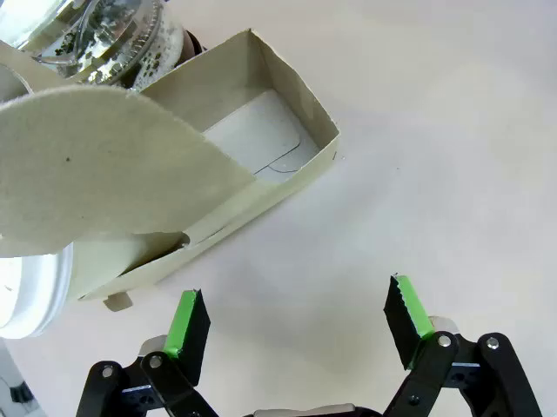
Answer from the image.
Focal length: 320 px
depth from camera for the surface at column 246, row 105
9.9 inches

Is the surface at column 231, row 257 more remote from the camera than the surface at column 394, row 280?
Yes

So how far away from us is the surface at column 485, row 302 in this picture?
8.4 inches

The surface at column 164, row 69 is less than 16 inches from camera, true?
Yes

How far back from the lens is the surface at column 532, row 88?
8.4 inches

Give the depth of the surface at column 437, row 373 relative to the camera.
2.8 inches

